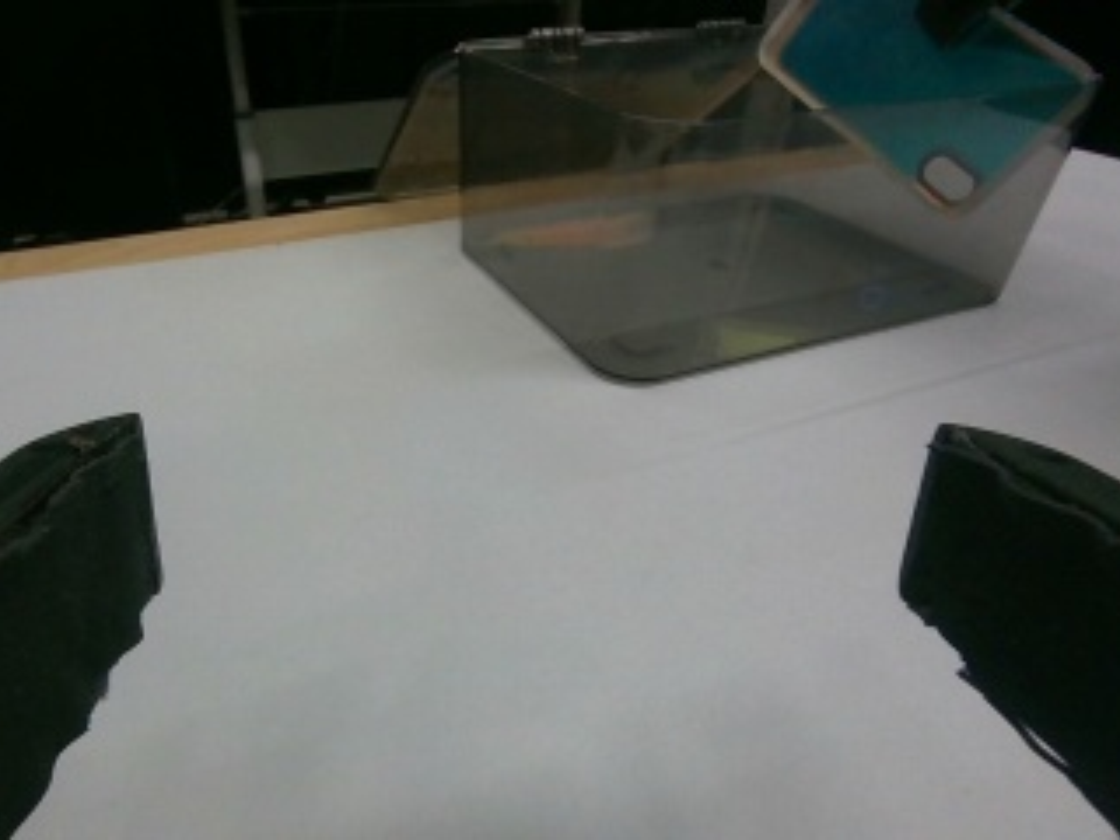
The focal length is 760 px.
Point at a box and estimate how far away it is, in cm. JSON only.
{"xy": [701, 236], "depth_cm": 26.4}
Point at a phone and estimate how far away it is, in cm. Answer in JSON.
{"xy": [950, 110], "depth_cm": 27.7}
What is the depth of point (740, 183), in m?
0.26
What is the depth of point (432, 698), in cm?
18.3
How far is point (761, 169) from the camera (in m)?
0.26
